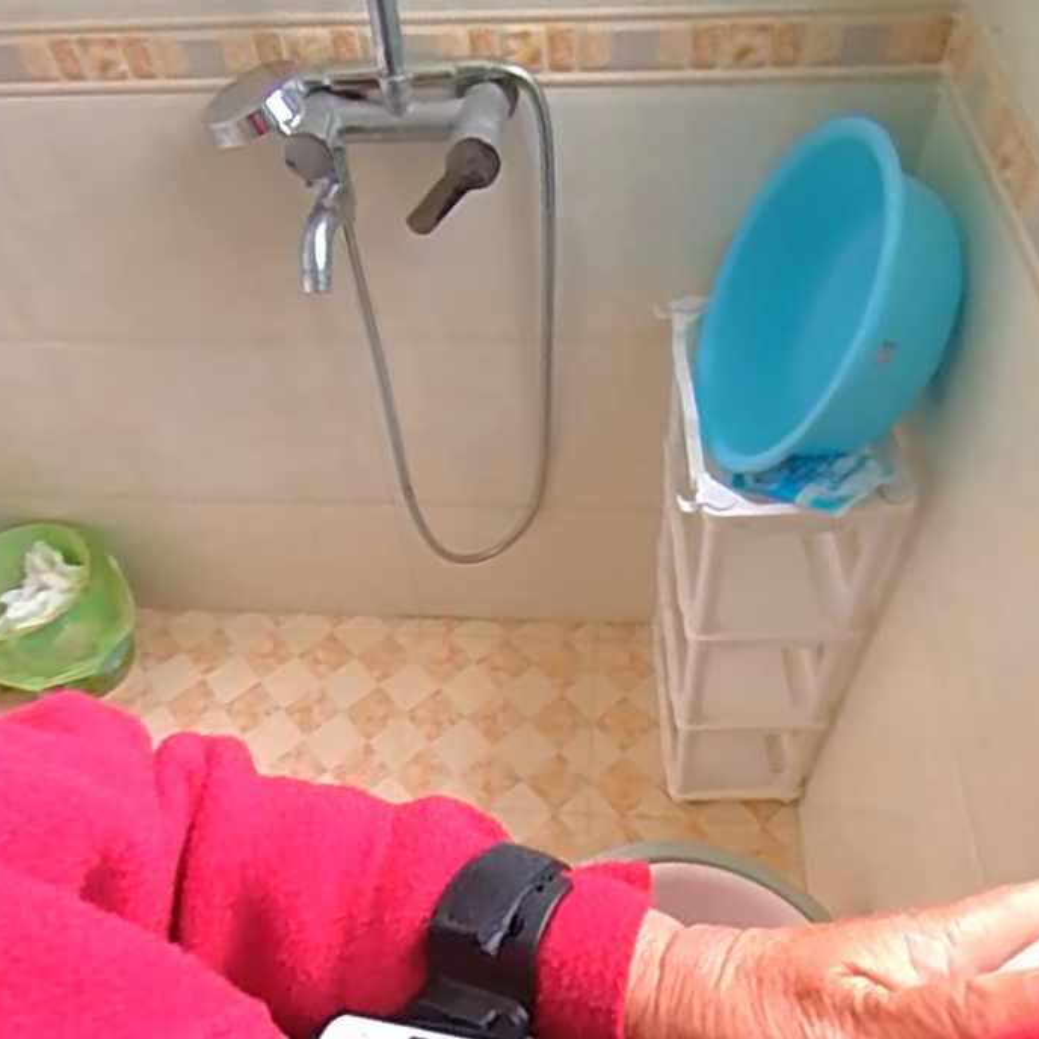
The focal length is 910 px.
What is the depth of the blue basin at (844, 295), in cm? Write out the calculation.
Edges: (889, 133), (722, 469)
Physical size ≈ 35.7 cm
Size in pixels = √((889 - 722)² + (469 - 133)²) = 375 px
Distance = focal length × physical size / size in pixels = 910 × 35.7 / 375 = 86.6 cm
